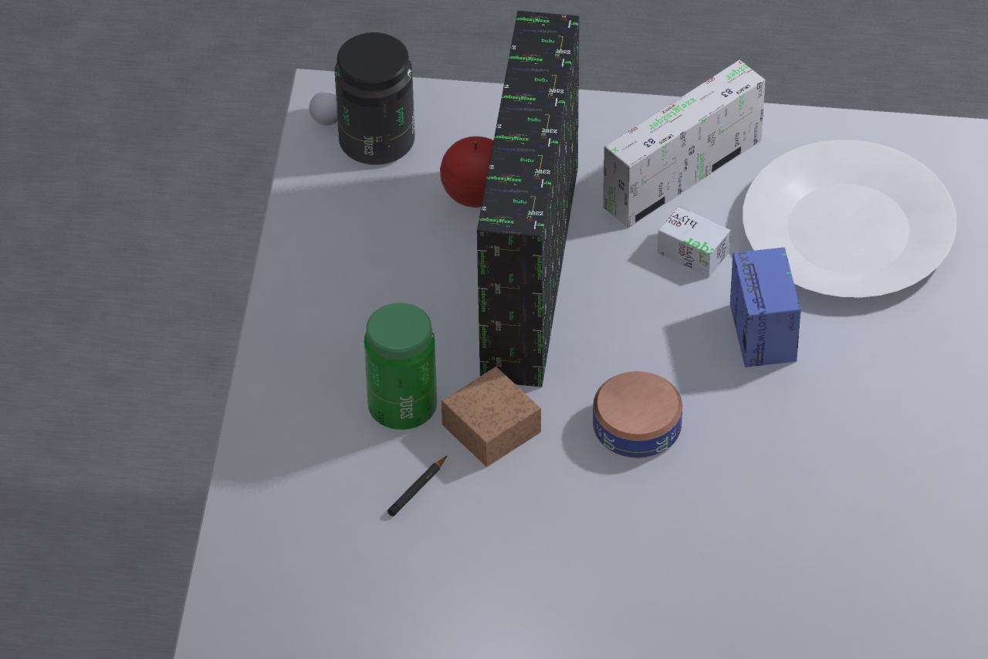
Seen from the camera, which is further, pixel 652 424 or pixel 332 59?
pixel 332 59

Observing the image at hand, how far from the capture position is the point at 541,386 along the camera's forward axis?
3.560 m

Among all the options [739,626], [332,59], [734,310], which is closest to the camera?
[739,626]

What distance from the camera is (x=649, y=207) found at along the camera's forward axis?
12.136 feet

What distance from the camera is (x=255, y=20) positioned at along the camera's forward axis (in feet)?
15.794

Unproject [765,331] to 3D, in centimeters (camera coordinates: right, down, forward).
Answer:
(26.0, 0.2, 353.7)

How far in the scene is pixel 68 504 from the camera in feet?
14.087

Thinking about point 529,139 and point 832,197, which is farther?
point 832,197

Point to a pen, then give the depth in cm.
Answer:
(415, 488), 347.1 cm

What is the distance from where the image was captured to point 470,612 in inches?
133.32

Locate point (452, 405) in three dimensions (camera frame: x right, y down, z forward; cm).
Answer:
(-3.9, 7.2, 349.9)

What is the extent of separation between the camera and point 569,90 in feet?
11.642

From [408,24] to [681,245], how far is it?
1.244m

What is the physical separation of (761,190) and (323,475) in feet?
1.818

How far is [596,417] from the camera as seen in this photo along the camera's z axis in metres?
3.495

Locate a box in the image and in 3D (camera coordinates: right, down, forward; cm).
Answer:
[765, 307], at (25.9, -2.1, 352.2)

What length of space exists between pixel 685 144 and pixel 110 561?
0.960 metres

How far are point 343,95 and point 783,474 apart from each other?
23.62 inches

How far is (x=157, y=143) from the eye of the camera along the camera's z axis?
4.672 m
